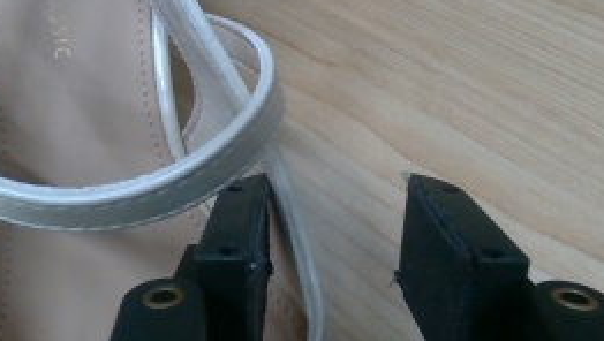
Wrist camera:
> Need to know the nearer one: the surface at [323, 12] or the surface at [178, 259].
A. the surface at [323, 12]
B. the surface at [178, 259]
B. the surface at [178, 259]
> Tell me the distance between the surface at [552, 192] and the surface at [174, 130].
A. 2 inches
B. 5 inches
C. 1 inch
B. 5 inches
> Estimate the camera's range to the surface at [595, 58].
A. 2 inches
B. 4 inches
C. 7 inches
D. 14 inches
C. 7 inches
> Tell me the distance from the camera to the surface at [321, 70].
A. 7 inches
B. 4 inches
A. 7 inches
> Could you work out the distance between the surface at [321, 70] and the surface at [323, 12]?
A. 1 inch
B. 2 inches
A. 1 inch
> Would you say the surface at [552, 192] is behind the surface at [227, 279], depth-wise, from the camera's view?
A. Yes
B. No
A. Yes
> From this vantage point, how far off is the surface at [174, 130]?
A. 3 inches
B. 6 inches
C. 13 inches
B. 6 inches
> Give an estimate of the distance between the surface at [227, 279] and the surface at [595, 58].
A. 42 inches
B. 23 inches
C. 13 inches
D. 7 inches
D. 7 inches
